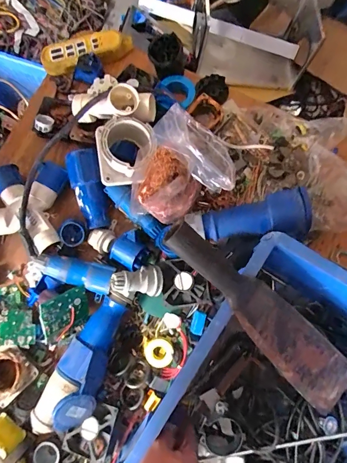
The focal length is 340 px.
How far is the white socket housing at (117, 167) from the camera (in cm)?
60.3
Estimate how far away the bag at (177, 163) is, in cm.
53.3
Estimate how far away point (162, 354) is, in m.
0.57
